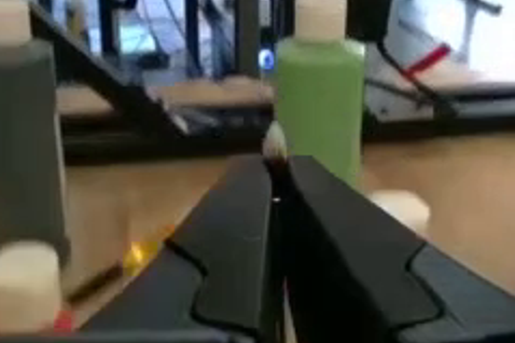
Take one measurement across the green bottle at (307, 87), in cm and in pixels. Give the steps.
Real size ≈ 4.5 cm
Opposite edges: (276, 87), (363, 87)
Size in pixels = 363 - 276 = 87 px
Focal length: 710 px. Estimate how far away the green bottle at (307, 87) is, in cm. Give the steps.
Distance = focal length × real size / size in pixels = 710 × 4.5 / 87 = 36.7 cm
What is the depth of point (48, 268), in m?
0.255
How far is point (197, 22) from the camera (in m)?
2.611
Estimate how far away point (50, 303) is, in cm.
25.5
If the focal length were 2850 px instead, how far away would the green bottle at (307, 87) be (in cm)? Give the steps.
Distance = focal length × real size / size in pixels = 2850 × 4.5 / 87 = 147.4 cm
